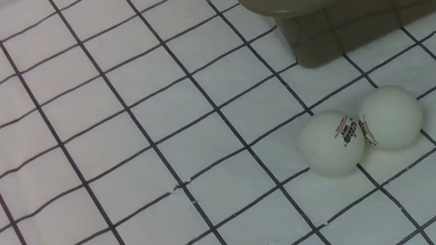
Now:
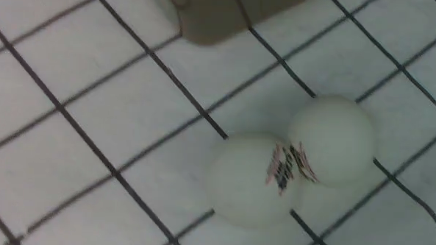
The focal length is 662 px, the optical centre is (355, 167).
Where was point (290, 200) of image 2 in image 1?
[356, 156]
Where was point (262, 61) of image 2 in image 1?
[351, 75]
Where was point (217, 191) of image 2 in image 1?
[304, 145]
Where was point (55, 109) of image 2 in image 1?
[214, 110]
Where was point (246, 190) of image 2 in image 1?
[321, 142]
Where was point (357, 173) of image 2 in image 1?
[407, 138]
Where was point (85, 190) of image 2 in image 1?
[227, 156]
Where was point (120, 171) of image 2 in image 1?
[250, 145]
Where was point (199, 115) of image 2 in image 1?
[304, 110]
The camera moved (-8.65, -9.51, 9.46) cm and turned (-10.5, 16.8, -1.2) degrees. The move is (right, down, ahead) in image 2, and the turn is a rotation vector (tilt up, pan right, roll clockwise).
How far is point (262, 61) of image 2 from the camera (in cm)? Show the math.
Same point in image 1: (351, 75)
Lens distortion: small
Without the rotation = (351, 75) rotated by (10.5, -16.8, 1.2) degrees = (149, -64)
Parallax in y = -64 - 61 = -125 px
Pixels from centre = -64 - 167 = -231 px
Depth = (focal length · move down - pixels from centre · move ahead) / parallax = (662 · (-9.51) - (-231) · 9.46) / (-125) = (-6295.62 - (-2185.26)) / (-125) = -4110.36 / (-125) = 32.9 cm
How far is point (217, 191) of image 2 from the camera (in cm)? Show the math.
Same point in image 1: (304, 145)
Lens distortion: small
Without the rotation = (304, 145) rotated by (10.5, -16.8, 1.2) degrees = (96, 11)
Parallax in y = 11 - 191 = -180 px
Pixels from centre = 11 - 167 = -156 px
Depth = (focal length · move down - pixels from centre · move ahead) / parallax = (662 · (-9.51) - (-156) · 9.46) / (-180) = (-6295.62 - (-1475.76)) / (-180) = -4819.86 / (-180) = 26.8 cm
